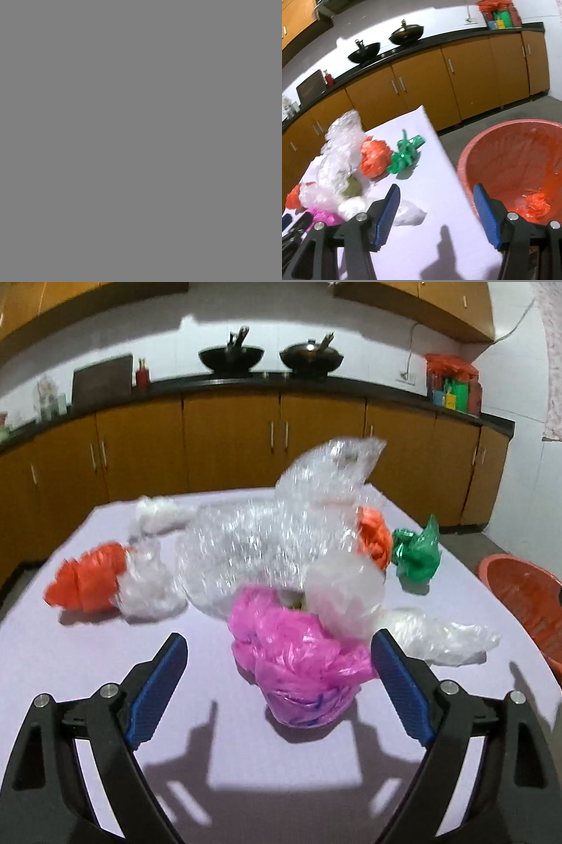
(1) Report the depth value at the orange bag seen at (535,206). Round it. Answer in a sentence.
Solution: The camera is 11 inches from the orange bag seen at (535,206).
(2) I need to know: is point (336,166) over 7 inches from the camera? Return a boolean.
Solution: True
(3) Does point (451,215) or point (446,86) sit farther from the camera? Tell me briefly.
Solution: point (446,86)
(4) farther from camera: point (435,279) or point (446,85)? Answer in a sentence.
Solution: I think point (446,85).
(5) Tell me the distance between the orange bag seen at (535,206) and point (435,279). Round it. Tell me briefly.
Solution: roughly 12 inches
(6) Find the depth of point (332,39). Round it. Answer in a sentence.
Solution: The camera is 47 inches from point (332,39).
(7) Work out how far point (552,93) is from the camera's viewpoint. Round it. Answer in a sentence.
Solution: Its depth is about 47 inches.
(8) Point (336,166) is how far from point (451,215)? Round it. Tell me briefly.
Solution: Looks like 9 inches.
